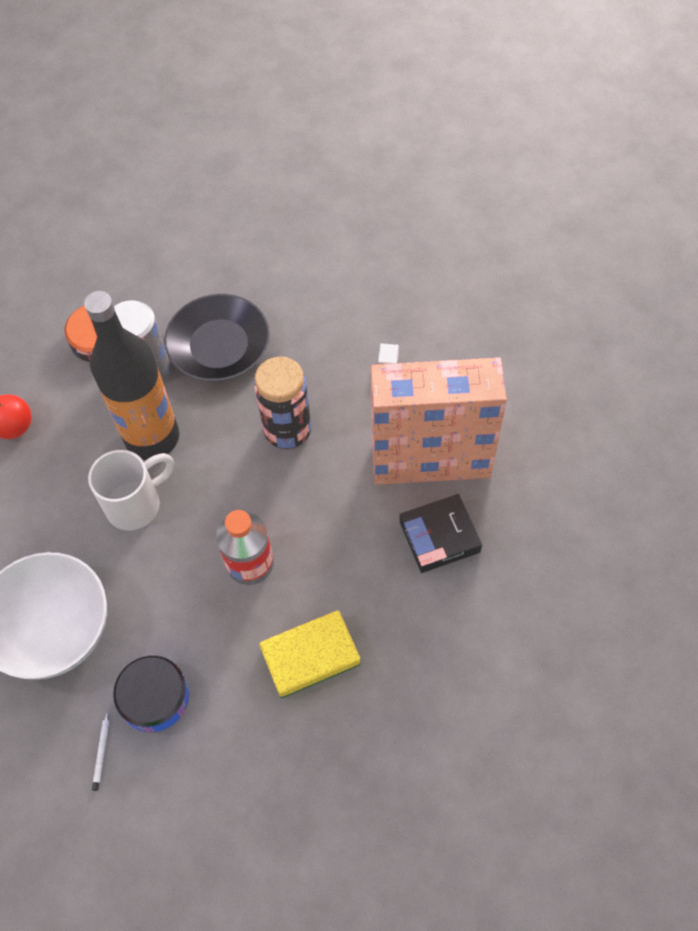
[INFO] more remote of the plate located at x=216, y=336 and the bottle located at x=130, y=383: the plate
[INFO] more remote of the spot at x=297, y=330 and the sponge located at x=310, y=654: the spot at x=297, y=330
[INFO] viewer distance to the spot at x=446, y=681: 123 cm
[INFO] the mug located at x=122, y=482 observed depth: 136 cm
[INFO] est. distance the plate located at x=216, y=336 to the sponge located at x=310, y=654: 50 cm
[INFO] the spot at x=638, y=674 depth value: 123 cm
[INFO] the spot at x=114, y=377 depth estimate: 121 cm
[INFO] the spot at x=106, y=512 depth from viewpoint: 130 cm
